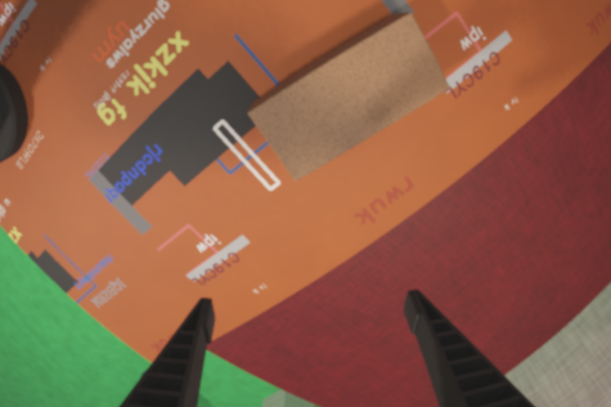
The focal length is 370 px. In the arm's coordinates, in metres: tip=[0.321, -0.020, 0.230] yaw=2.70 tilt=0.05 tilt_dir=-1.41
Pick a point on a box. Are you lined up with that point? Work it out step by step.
Box: pixel (349, 95)
Going straight down, the gripper lands at: (302, 179)
Gap right in the image ≈ 0.028 m
Gap up in the image ≈ 0.070 m
Image right, in the arm's axes = (cos(yaw), sin(yaw)) = (cos(2.70), sin(2.70)) = (-0.904, 0.427)
Image up, in the arm's axes = (-sin(yaw), cos(yaw)) = (-0.427, -0.904)
Move = gap right × image right + gap up × image up = 0.028 × (-0.904, 0.427) + 0.070 × (-0.427, -0.904) = (-0.055, -0.051) m
New position = tip + move = (0.321, -0.020) + (-0.055, -0.051) = (0.266, -0.071) m
Length of the move = √((-0.055)² + (-0.051)²) = 0.075 m
Lined up (within 0.02 m)? 0.075 ≥ 0.02, so no
